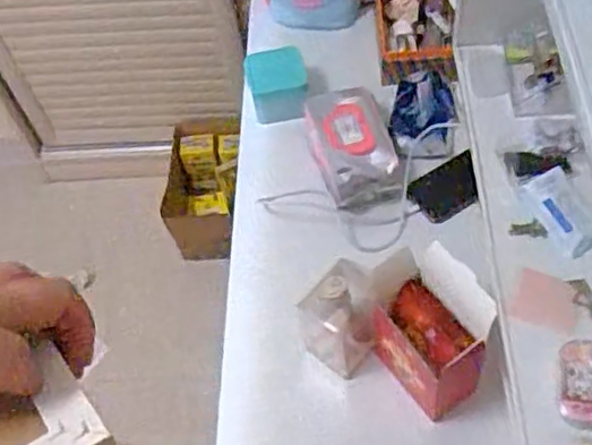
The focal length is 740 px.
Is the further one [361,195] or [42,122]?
[42,122]

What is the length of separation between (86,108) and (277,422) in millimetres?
1585

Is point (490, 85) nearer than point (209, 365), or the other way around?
point (490, 85)

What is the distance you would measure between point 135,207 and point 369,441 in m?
1.59

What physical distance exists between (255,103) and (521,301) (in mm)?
701

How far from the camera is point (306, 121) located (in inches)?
49.71

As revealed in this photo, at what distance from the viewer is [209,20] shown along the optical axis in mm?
2012

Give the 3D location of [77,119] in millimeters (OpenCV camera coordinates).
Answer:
(-699, -330, 2383)

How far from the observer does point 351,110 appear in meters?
1.21

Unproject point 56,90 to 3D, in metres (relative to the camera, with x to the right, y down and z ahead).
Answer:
(-0.740, -0.409, 2.297)

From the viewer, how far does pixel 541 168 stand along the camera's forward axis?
0.78 m

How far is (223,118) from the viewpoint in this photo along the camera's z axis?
228.1 centimetres

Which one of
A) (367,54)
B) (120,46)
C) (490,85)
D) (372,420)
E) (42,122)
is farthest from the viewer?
(42,122)

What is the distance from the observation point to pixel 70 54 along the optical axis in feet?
7.14

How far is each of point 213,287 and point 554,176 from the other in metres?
1.59

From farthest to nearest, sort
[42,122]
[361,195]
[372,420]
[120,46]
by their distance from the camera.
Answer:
1. [42,122]
2. [120,46]
3. [361,195]
4. [372,420]

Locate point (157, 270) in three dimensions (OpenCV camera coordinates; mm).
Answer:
(-427, 147, 2303)

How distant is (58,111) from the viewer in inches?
93.15

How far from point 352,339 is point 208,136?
1382mm

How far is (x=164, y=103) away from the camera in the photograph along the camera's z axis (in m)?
2.26

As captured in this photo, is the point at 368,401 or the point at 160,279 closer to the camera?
the point at 368,401

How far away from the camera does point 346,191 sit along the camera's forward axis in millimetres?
1154

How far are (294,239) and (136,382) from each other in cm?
113.5
